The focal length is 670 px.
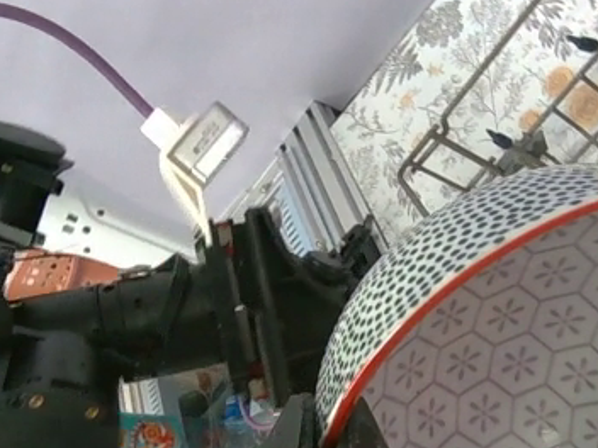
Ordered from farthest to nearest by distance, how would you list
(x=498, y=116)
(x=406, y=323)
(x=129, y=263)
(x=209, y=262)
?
(x=498, y=116) > (x=129, y=263) > (x=209, y=262) > (x=406, y=323)

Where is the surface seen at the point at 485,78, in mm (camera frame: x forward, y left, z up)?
(656, -182, 141)

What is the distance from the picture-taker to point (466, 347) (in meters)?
0.159

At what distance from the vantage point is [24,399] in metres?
0.267

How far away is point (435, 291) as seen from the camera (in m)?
0.104

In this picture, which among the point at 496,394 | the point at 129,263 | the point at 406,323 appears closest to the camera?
the point at 406,323

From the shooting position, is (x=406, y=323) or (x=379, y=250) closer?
(x=406, y=323)

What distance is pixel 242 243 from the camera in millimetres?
350

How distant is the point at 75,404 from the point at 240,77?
603 millimetres

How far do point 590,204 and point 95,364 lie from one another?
0.815ft

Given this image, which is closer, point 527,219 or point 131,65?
point 527,219

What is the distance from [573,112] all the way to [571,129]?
0.050ft

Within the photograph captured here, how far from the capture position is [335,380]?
0.364ft

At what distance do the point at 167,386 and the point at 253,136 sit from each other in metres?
0.390

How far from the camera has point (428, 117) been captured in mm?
700

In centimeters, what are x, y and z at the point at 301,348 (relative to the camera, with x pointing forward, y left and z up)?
(34.9, -0.1, -6.6)

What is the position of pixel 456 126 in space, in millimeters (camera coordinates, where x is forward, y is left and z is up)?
(669, -157, 97)

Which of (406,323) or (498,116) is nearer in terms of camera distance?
(406,323)

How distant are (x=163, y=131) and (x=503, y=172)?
35.2cm

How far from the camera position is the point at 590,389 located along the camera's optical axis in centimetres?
16.8

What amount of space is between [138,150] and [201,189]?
53.1 centimetres

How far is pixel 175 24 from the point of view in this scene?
75.2 cm

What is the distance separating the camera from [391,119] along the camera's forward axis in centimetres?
74.5
